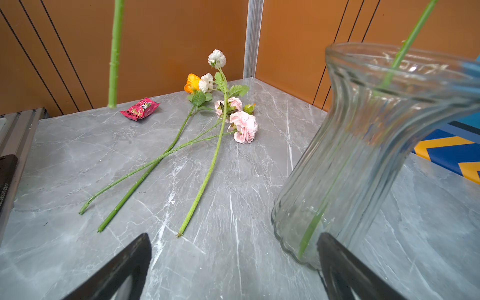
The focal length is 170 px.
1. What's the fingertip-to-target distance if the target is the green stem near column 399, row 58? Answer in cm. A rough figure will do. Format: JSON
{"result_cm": 18}
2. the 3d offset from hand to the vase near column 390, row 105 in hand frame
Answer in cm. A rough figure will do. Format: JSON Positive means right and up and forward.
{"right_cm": 9, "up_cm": 6, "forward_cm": 3}
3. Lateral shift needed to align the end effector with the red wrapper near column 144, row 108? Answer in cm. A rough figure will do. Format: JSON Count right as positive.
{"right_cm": -23}
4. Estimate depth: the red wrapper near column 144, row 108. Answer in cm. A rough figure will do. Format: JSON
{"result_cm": 45}
